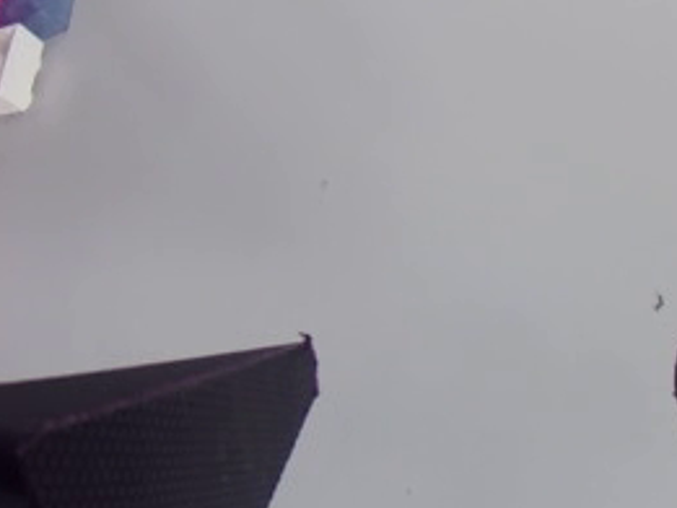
<question>Of the surface at (403, 9) and the surface at (629, 421), which one is farther from the camera? Answer in a sentence.</question>
<answer>It's the surface at (403, 9).</answer>
<question>Distance, the surface at (354, 374) to the surface at (629, 421), in centimetres? Tell me briefly.</question>
<answer>About 8.2 cm apart.</answer>
<question>whats closer to the camera the surface at (252, 338) or the surface at (608, 441)
Tell me briefly.</question>
<answer>Looks like the surface at (608, 441).</answer>
<question>Depth to the surface at (421, 286), please. [centimetres] Answer in a sentence.</question>
<answer>The camera is 17.2 cm from the surface at (421, 286).</answer>
<question>What's the distance from my viewpoint to the surface at (561, 117), in centimetres? Tell me briefly.</question>
<answer>Roughly 16.8 cm from the viewpoint.</answer>
<question>Report the depth value at the surface at (354, 374). [centimetres] Answer in a sentence.</question>
<answer>The camera is 17.4 cm from the surface at (354, 374).</answer>
